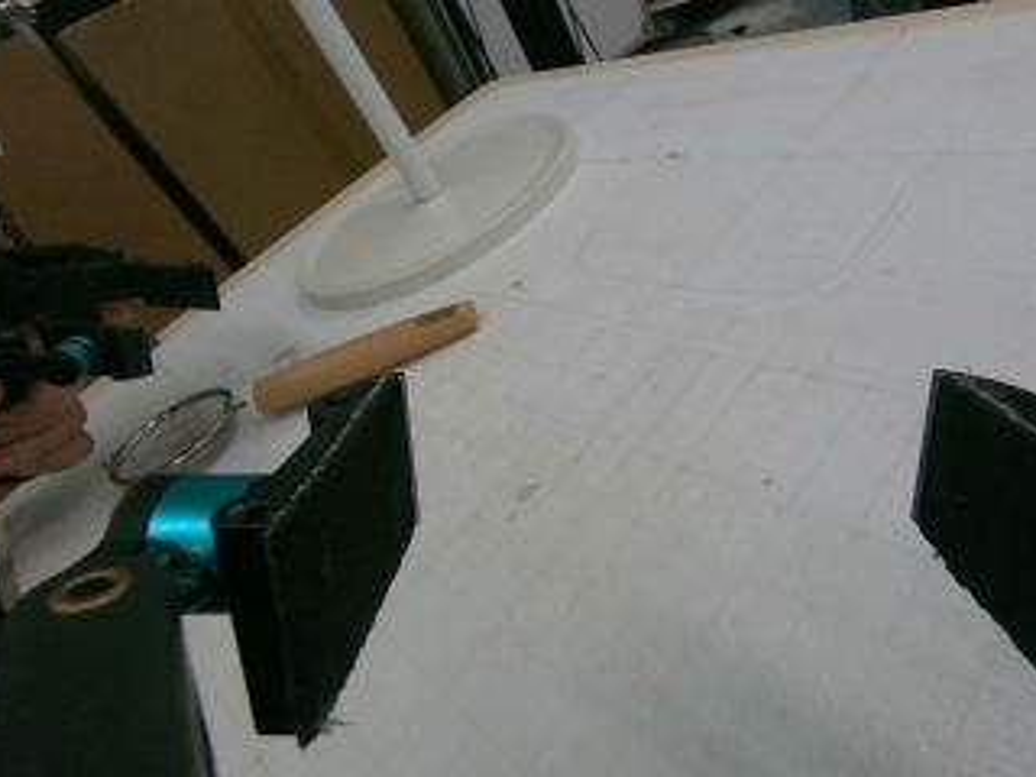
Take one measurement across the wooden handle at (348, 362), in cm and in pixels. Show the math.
Actual size ≈ 12.1 cm
Edge pixels: (253, 402), (475, 310)
Apparent size = √((475 − 253)² + (402 − 310)²) = 240 px
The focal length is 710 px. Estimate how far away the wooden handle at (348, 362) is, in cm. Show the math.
Distance = focal length × actual size ÷ apparent size = 710 × 12.1 ÷ 240 = 35.8 cm
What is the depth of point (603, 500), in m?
0.225
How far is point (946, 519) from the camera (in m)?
0.098
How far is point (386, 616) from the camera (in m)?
0.227
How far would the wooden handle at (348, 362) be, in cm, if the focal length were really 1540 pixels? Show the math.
Distance = focal length × actual size ÷ apparent size = 1540 × 12.1 ÷ 240 = 77.6 cm
